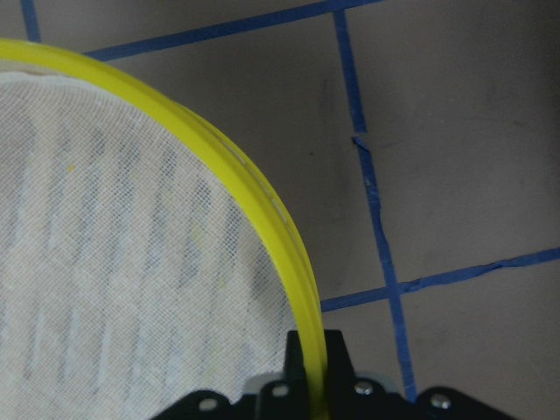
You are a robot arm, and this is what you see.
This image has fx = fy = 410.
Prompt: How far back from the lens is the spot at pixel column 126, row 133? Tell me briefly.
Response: Along the camera's viewing axis, the spot at pixel column 126, row 133 is 151 mm out.

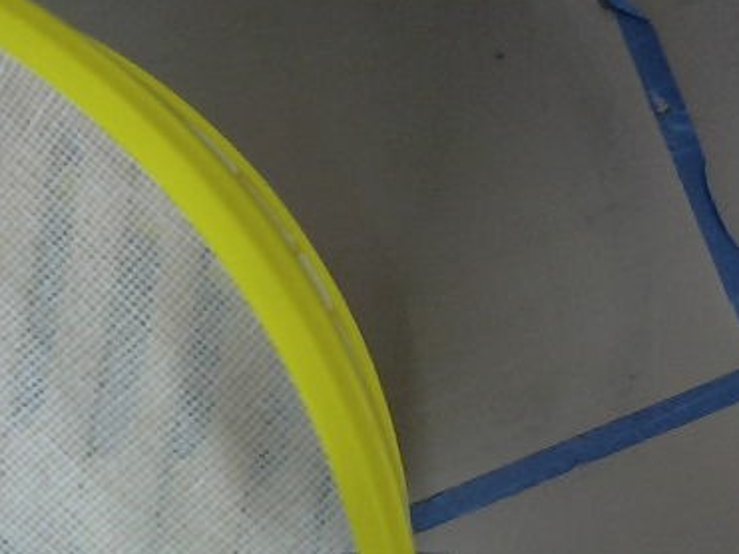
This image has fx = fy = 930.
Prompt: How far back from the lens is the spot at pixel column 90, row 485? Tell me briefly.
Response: Along the camera's viewing axis, the spot at pixel column 90, row 485 is 165 mm out.

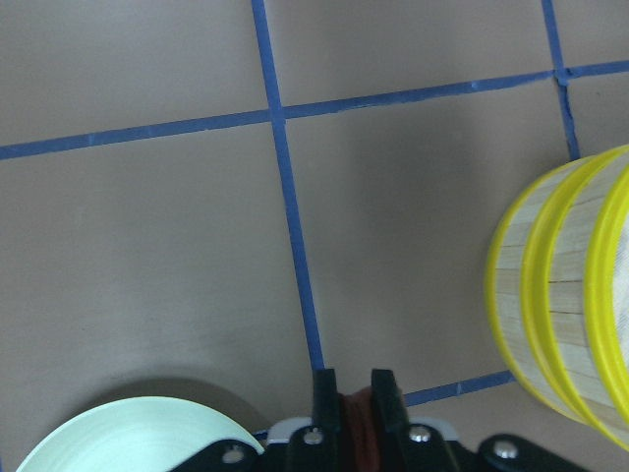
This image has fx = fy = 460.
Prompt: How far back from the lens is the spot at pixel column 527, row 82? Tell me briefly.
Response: Along the camera's viewing axis, the spot at pixel column 527, row 82 is 388 mm out.

